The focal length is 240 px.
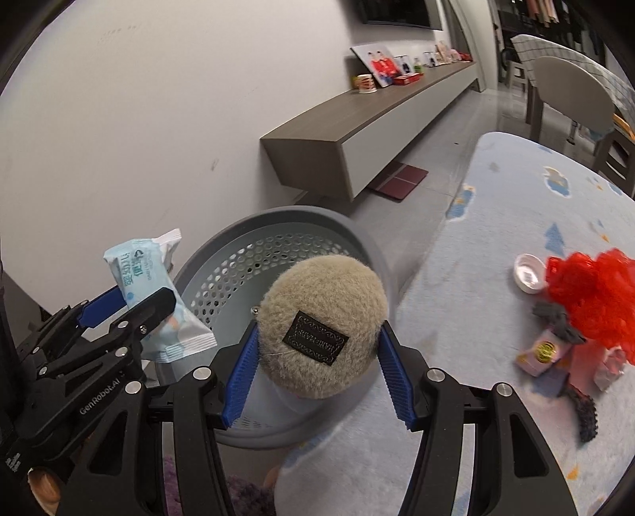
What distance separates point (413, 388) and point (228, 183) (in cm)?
76.6

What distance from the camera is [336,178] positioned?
646 millimetres

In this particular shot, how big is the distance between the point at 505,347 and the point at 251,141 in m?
0.807

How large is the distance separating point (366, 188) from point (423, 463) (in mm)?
1053

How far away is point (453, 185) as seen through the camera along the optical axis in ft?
2.929

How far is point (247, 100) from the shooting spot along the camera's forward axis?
60.0cm

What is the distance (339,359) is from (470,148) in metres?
1.465

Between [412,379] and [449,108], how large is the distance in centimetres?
220.6

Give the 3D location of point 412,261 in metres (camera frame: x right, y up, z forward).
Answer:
(0.300, 0.030, 0.744)

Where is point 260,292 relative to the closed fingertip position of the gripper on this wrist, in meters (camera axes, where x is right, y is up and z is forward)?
(-0.092, 0.004, 0.243)

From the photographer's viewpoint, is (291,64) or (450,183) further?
(450,183)

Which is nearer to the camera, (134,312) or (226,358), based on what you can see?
(226,358)

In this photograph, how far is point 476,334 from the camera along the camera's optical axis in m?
0.164

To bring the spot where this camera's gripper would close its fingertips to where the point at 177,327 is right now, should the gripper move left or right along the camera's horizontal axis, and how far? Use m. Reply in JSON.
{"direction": "left", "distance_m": 0.094}

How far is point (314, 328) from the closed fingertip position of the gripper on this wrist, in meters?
0.032

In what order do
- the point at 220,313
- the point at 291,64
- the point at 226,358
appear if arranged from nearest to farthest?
the point at 226,358, the point at 220,313, the point at 291,64

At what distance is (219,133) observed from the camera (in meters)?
0.594

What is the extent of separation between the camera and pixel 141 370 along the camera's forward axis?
8.5 cm

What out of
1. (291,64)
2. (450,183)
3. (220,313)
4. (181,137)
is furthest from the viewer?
(450,183)

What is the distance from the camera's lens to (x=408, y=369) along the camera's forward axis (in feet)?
0.257

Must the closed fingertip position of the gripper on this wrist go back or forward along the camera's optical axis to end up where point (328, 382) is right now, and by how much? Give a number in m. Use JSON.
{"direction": "back", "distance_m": 0.024}

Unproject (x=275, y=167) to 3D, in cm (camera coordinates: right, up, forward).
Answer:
(-15.0, 36.0, 78.3)

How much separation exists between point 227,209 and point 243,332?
49.4cm

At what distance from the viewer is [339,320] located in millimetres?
101

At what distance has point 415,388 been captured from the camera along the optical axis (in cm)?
6.9

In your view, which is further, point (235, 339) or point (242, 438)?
point (235, 339)

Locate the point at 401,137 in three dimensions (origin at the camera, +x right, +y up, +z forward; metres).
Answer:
(0.303, 0.495, 0.768)
